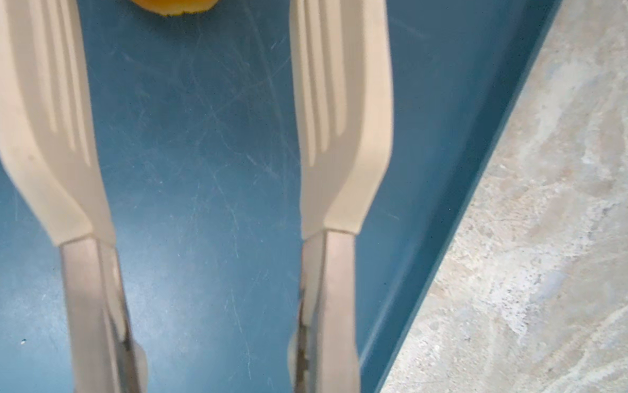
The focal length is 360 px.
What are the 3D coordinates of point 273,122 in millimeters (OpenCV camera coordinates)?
(-18, -28, 150)

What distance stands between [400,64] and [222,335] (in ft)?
0.453

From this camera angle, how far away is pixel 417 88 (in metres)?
0.165

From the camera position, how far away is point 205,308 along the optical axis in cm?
16.3

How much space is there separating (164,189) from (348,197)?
0.327 ft

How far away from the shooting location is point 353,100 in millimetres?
72

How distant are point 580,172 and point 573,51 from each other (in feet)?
0.173

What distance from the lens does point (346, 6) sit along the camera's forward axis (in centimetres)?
7.4

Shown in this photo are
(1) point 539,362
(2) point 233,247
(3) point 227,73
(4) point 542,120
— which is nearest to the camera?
(3) point 227,73

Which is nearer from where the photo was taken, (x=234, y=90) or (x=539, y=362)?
(x=234, y=90)

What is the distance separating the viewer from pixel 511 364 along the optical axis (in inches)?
9.12

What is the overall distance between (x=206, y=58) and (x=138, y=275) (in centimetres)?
9.3

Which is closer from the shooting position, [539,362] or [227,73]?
[227,73]

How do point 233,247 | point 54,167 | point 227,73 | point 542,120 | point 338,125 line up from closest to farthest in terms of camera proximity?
point 54,167
point 338,125
point 227,73
point 233,247
point 542,120

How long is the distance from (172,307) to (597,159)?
0.684ft

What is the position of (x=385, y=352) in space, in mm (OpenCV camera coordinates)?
(32, 73, 194)

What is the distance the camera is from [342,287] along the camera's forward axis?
0.072 meters

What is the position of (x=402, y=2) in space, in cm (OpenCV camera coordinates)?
(3.1, -7.0, 15.4)

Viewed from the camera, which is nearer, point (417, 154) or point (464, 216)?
point (417, 154)

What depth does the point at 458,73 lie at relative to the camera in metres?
0.169

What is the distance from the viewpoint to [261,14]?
0.137m

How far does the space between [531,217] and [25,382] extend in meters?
0.260

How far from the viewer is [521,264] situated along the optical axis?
21.3 cm
